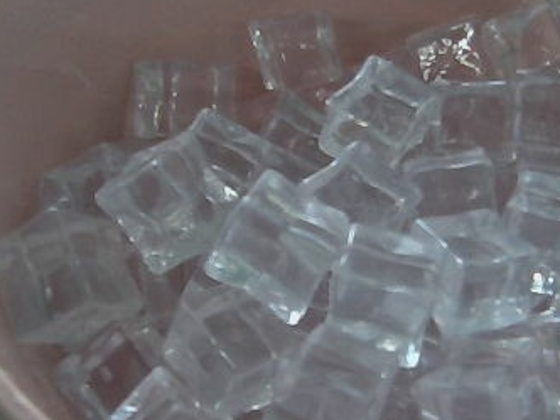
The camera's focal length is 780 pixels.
Input: how far away is the surface at (400, 294) from the camera in this shot
Output: In camera coordinates, the surface at (400, 294) has a depth of 0.182 metres.
Input: How distant is the surface at (263, 250) from the surface at (400, 294)?
Output: The estimated distance from the surface at (263, 250) to the surface at (400, 294) is 0.034 metres.
Input: Could you estimate how far the surface at (206, 10) is from the camera?
Output: The camera is separated from the surface at (206, 10) by 0.245 metres.
Input: how far is the surface at (110, 247) from the surface at (206, 10) in real life
Output: Measured point to point, the surface at (206, 10) and the surface at (110, 247) are 0.090 metres apart.
Input: camera to the surface at (272, 63) distance pls
Output: Relative to the camera, the surface at (272, 63) sits at a depth of 0.249 metres.
Input: quick q: the surface at (183, 24) farther from cam than the surface at (110, 247)? Return a boolean.
Output: True
Input: From this vantage point, how far off is the surface at (263, 250)?
Output: The depth of the surface at (263, 250) is 0.187 metres.
